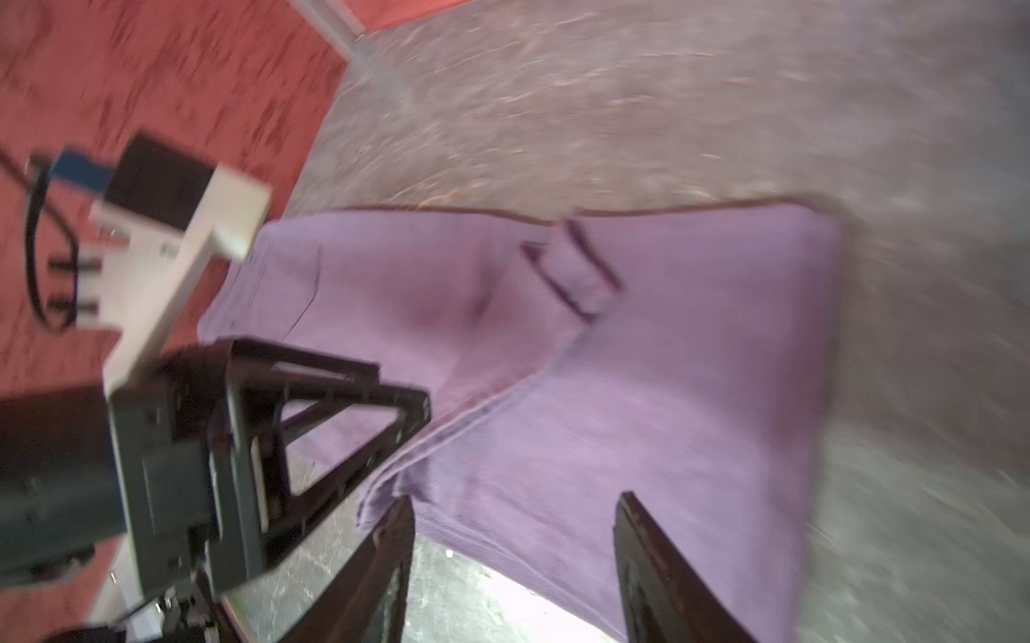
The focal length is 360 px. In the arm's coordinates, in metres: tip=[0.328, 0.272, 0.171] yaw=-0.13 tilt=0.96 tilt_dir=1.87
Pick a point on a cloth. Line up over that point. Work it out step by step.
Cloth: at (613, 349)
Spot straight below the gripper: (642, 494)
Gap right in the picture ≈ -0.008 m
Gap up in the picture ≈ 0.086 m
Picture right, in the arm's axes = (cos(yaw), sin(yaw)) = (cos(-0.13), sin(-0.13)) = (0.992, -0.130)
Picture up, in the arm's axes = (-sin(yaw), cos(yaw)) = (0.130, 0.992)
Move = gap right × picture right + gap up × picture up = -0.008 × (0.992, -0.130) + 0.086 × (0.130, 0.992) = (0.003, 0.086) m
New position = tip + move = (0.328, 0.272) + (0.003, 0.086) = (0.331, 0.358) m
Length of the move = √(0.003² + 0.086²) = 0.086 m
Lined up to begin with (within 0.02 m)? 0.086 ≥ 0.02, so no
